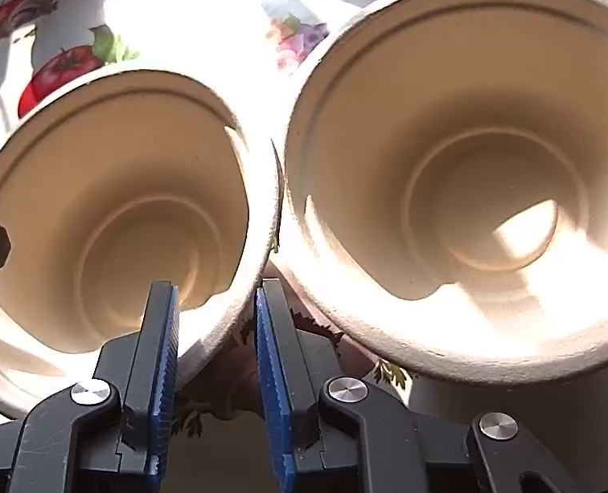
1. Estimate the distance that separates pixel (505, 258) and pixel (47, 23). Report lengths in inches. Just the number.
13.5
2. What's the z-distance of pixel (47, 23) from the camera, in inches? Just the number.
12.1
3. Does the gap between the lens and pixel (8, 56) exceed 30 in?
Nope.
4. What depth would a depth sensor at the camera report for pixel (335, 73), in inches? Just the number.
5.9
5. Tell me the distance between the camera and pixel (505, 258). Report lengths in inches. Just the number.
6.0
